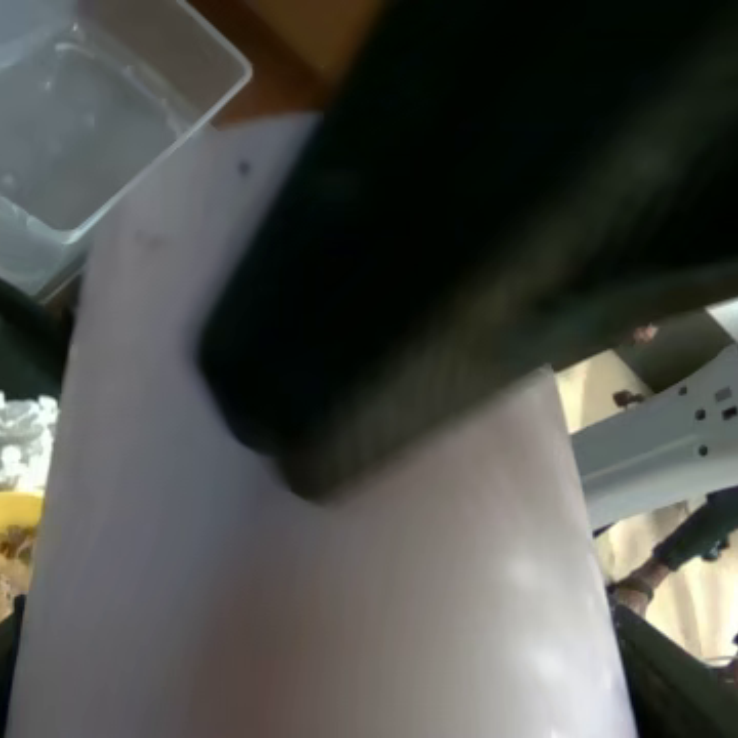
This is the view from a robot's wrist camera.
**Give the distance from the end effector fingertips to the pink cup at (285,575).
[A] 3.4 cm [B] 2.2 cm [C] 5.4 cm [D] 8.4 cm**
[A]

